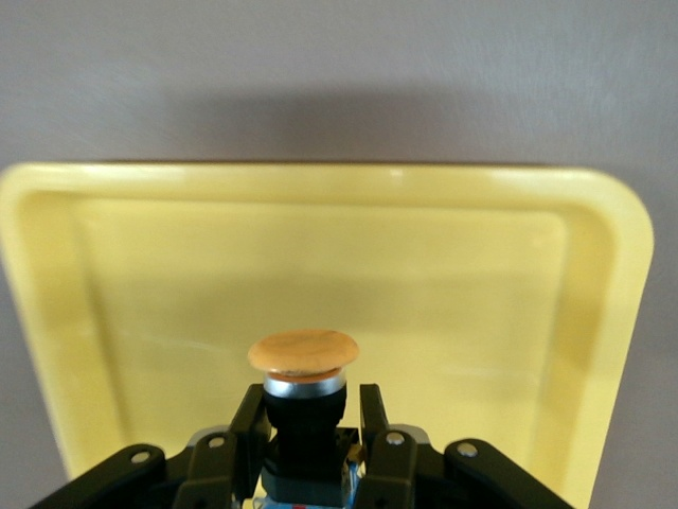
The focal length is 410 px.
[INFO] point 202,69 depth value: 20.8 centimetres.
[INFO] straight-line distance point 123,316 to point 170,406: 7.3 centimetres.
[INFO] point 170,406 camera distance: 28.9 centimetres.
